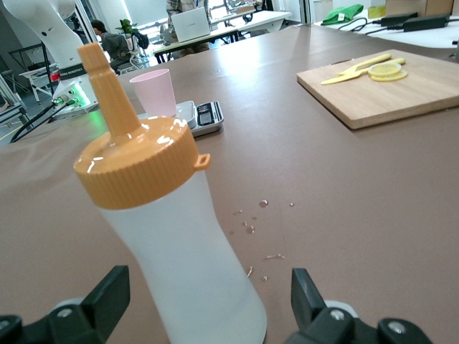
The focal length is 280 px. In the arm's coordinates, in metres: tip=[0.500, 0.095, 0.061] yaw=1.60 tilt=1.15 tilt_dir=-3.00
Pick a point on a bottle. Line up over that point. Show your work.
Bottle: at (172, 237)
Where the gripper would land: (213, 274)
Error right in the picture ≈ -0.003 m
Error up in the picture ≈ -0.019 m (measured in the arm's xy plane; from this camera angle, the point appears above the landing spot)
Picture right, in the arm's axes = (cos(yaw), sin(yaw)) = (cos(1.60), sin(1.60)) = (-0.029, 1.000)
Picture up, in the arm's axes = (-sin(yaw), cos(yaw)) = (-1.000, -0.029)
Move = error right × picture right + error up × picture up = -0.003 × (-0.029, 1.000) + (-0.019) × (-1.000, -0.029) = (0.019, -0.002) m
Goal = tip + move = (0.500, 0.095) + (0.019, -0.002) = (0.519, 0.093) m
Distance to move = √(0.019² + (-0.002)²) = 0.019 m
Lined up before moving (within 0.02 m)? 0.019 < 0.02, so yes
